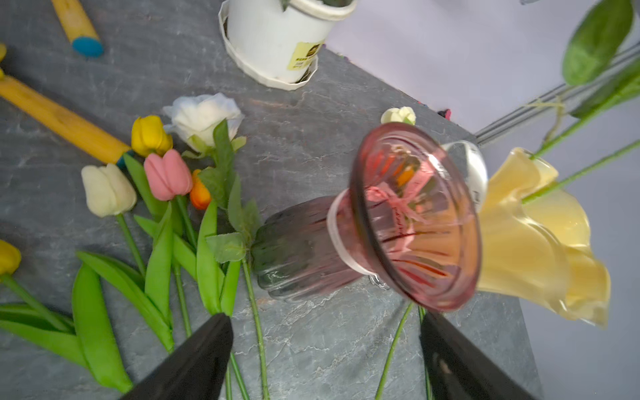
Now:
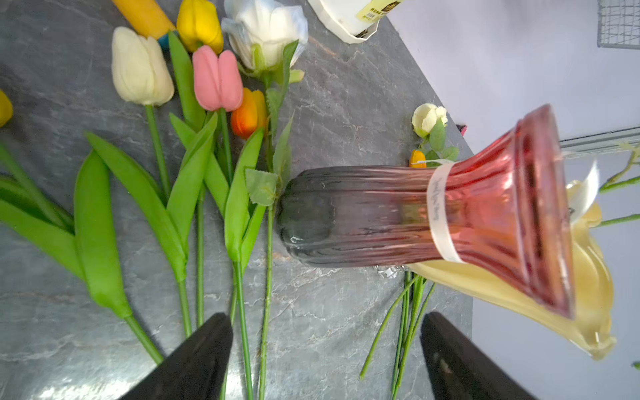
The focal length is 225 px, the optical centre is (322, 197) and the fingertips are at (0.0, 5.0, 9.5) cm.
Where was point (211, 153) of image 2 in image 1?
[174, 234]
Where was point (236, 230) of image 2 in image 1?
[211, 291]
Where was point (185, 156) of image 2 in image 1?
[153, 244]
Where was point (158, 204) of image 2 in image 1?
[137, 291]
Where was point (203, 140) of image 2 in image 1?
[163, 227]
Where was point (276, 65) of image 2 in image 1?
[215, 143]
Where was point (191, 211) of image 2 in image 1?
[166, 287]
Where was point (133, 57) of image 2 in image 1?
[97, 185]
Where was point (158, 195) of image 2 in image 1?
[136, 283]
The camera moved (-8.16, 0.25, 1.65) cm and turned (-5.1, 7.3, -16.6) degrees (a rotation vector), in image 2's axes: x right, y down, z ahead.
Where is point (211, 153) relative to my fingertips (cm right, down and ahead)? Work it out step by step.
Match in image 1: (174, 234)
Lens distortion: small
Without the rotation = (174, 234) rotated by (5.1, -7.3, 16.6) degrees = (128, 164)
Disparity in x = 128 - 211 = -83 px
Pixels from centre = 128 - 322 = -194 px
Depth = (focal length × move right - pixels from centre × move ahead) / disparity = (225 × (-8.16) - (-194) × 1.65) / (-83) = (-1836 - (-320.1)) / (-83) = -1515.9 / (-83) = 18.3 cm
Right of the camera ≈ -9.1 cm
Down from the camera ≈ -3.3 cm
From the fingertips = (right, down, depth) - fingertips = (-9.1, -3.3, 18.3) - (0.0, 5.0, 9.5) = (-9.1, -8.3, 8.8) cm
Between the fingers? no
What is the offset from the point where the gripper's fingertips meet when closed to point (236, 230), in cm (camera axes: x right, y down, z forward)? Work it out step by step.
Match in image 1: (211, 291)
Lens distortion: small
Without the rotation = (211, 291) rotated by (5.1, -7.3, 16.6) degrees = (155, 234)
Disparity in x = 155 - 236 = -81 px
Pixels from centre = 155 - 322 = -167 px
Depth = (focal length × move right - pixels from centre × move ahead) / disparity = (225 × (-8.16) - (-167) × 1.65) / (-81) = (-1836 - (-275.55)) / (-81) = -1560.45 / (-81) = 19.3 cm
Right of the camera = (x - centre x) × depth / focal length = (236 - 322) × 19.3 / 225 = -7.4 cm
Down from the camera = (y - centre y) × depth / focal length = (230 - 197) × 19.3 / 225 = 2.8 cm
From the fingertips = (right, down, depth) - fingertips = (-7.4, 2.8, 19.3) - (0.0, 5.0, 9.5) = (-7.4, -2.2, 9.8) cm
Between the fingers? no
